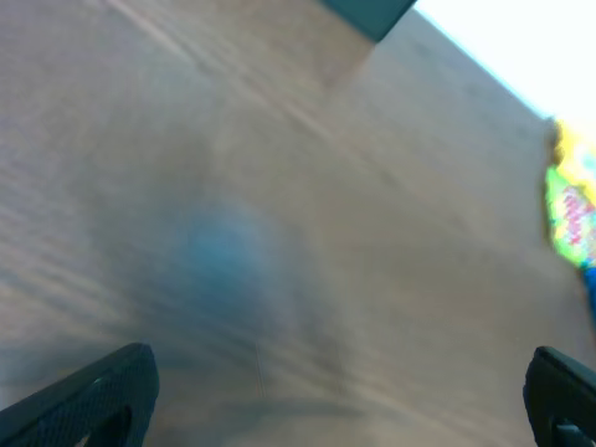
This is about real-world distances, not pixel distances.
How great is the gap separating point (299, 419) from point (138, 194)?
0.143m

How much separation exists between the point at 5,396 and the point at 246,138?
0.182 metres

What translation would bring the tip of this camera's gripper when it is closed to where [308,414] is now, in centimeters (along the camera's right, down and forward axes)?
(-0.3, 6.6, 11.6)

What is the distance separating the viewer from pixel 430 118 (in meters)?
0.422

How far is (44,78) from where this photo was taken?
0.723 ft

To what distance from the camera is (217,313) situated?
211 mm

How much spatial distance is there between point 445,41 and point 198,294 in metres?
0.518

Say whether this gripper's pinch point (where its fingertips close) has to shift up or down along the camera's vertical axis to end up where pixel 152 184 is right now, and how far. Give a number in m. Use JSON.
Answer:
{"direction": "up", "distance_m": 0.055}

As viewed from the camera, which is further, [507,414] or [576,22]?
[576,22]

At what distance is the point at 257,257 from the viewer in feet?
0.779

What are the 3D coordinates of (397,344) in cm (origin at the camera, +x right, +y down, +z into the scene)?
(6.6, 8.0, 26.1)

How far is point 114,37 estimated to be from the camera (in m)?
0.256

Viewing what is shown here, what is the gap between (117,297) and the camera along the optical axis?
0.626 ft

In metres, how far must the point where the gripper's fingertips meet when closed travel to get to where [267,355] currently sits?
0.126

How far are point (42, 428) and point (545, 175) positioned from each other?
610 mm

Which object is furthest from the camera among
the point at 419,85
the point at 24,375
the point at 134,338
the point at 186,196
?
the point at 419,85

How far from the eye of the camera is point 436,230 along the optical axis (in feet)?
1.114

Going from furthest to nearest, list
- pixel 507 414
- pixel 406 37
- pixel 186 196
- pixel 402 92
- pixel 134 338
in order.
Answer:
pixel 406 37, pixel 402 92, pixel 507 414, pixel 186 196, pixel 134 338

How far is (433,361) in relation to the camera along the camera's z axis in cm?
27.0

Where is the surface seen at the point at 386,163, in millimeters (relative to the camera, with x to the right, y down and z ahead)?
(77, -52, 344)

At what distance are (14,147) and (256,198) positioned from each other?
0.121 m

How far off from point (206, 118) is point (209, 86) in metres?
0.029

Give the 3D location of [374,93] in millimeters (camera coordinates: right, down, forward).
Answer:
(74, -126, 385)

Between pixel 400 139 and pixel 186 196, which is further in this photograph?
pixel 400 139

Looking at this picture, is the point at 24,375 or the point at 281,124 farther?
the point at 281,124

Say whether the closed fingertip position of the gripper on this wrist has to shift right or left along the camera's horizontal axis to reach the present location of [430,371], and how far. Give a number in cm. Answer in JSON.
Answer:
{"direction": "right", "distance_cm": 8.1}

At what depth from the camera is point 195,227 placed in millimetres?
226
